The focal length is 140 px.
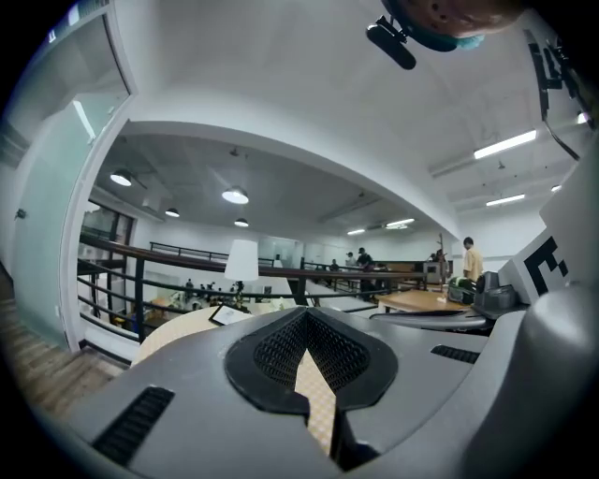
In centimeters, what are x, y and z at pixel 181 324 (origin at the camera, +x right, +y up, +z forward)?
(-46.7, -33.4, 40.0)

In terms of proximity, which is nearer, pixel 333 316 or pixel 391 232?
pixel 333 316

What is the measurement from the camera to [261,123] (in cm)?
114.1

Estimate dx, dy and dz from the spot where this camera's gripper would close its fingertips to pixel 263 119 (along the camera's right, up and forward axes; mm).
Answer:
(-393, 1261, 1048)

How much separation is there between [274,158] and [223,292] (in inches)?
112.63

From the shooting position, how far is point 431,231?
4201 mm

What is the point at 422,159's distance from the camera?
2493 mm

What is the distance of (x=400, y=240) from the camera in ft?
16.11

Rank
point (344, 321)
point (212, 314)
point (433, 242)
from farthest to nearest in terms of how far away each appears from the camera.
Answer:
point (433, 242) → point (212, 314) → point (344, 321)

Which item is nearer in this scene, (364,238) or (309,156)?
(309,156)

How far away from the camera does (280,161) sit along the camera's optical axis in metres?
2.93

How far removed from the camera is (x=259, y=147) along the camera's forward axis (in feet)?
4.10

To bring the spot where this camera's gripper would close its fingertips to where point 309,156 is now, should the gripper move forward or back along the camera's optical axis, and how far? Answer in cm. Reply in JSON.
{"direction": "forward", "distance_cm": 125.0}

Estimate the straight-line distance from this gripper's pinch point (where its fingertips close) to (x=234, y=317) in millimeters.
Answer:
561

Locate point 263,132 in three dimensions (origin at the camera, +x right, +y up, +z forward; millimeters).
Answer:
(-358, 999, 1126)

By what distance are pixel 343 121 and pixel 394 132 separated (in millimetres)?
1351

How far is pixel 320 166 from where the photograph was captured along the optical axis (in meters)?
1.48

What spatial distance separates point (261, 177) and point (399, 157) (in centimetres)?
318.8

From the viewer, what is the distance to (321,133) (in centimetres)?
142.4

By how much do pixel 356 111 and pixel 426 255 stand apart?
5.15m

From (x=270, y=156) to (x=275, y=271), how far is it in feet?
8.80

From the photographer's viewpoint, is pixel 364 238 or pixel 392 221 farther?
pixel 364 238

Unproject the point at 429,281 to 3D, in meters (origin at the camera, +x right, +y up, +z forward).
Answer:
(2.547, -0.857, 2.199)

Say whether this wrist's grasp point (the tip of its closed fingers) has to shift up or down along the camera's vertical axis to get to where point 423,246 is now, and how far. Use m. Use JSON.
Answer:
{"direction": "down", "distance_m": 0.251}

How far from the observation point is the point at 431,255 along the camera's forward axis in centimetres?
393.9

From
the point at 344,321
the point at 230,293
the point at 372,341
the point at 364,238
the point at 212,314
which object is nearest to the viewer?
the point at 372,341

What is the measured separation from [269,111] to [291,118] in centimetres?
25.8
